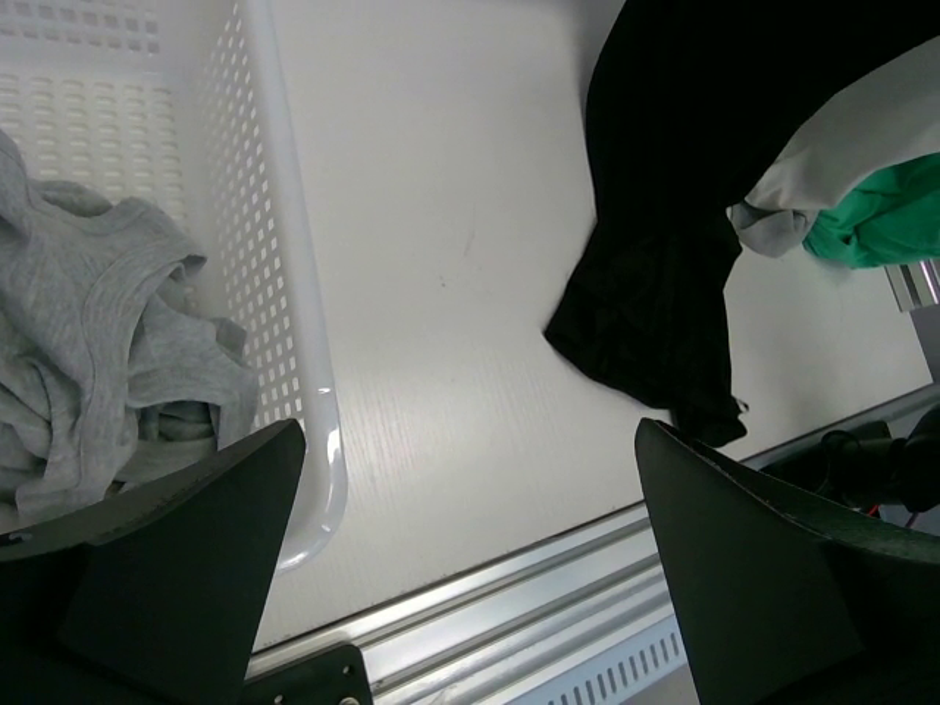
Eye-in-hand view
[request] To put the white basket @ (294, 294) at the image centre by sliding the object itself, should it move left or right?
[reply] right
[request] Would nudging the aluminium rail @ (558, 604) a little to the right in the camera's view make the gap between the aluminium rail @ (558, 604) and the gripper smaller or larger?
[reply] larger
